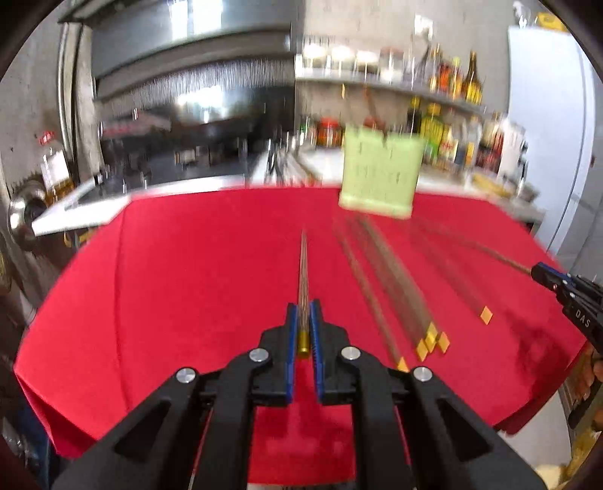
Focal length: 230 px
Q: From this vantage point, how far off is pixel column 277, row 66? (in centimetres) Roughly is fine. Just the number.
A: 63
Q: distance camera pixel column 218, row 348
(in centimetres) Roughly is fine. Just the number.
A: 19
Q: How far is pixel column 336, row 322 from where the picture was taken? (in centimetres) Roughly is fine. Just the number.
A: 22
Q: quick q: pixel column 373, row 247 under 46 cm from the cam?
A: Yes
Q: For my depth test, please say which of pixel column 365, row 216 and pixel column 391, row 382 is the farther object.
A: pixel column 365, row 216
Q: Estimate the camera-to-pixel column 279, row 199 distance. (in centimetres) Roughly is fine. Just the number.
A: 42
